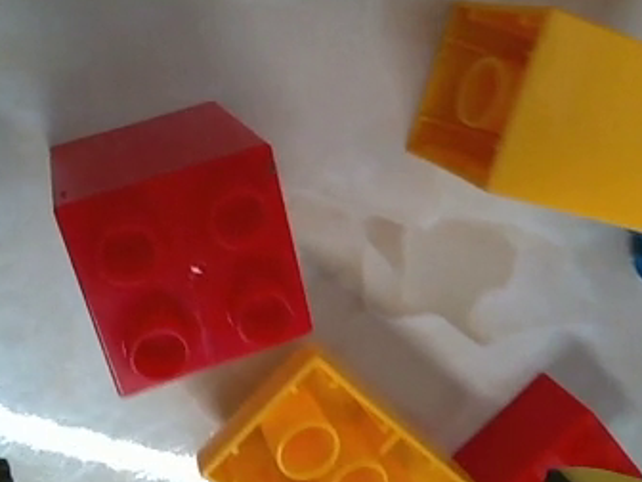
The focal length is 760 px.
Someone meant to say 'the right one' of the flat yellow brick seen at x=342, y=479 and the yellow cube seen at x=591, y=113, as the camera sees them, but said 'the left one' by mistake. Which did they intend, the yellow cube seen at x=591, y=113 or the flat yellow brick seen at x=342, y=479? the yellow cube
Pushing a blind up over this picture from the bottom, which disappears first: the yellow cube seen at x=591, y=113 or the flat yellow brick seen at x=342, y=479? the flat yellow brick
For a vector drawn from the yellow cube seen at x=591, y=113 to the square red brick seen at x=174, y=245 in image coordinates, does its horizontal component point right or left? left
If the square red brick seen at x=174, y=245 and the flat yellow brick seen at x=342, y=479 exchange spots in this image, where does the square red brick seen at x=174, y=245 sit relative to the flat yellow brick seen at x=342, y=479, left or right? right
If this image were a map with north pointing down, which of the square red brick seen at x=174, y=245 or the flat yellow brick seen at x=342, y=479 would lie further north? the flat yellow brick
